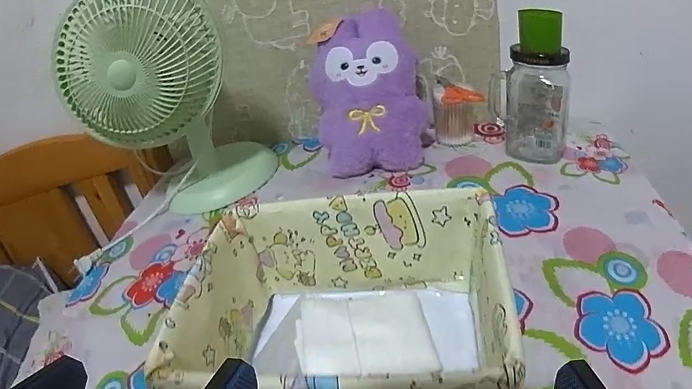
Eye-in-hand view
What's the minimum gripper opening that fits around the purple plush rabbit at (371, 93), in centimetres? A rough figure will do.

Approx. 13 centimetres.

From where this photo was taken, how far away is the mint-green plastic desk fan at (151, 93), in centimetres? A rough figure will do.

Approx. 36 centimetres.

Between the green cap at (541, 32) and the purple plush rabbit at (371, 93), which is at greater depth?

The purple plush rabbit.

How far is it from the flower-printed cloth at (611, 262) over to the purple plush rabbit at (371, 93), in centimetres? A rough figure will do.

Approx. 33 centimetres.

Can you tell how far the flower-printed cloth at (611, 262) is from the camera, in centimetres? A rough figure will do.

Approx. 35 centimetres.

